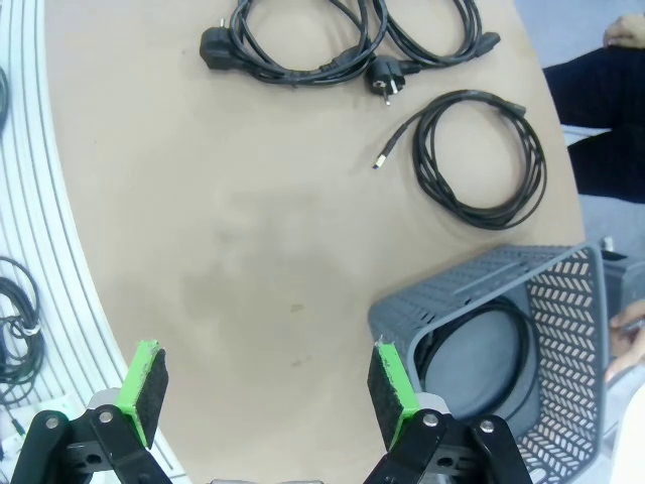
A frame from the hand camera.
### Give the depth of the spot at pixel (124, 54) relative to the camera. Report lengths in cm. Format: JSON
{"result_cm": 30.4}

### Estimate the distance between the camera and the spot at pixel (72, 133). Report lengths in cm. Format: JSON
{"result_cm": 30.2}

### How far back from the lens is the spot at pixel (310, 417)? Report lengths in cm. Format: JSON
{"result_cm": 37.1}

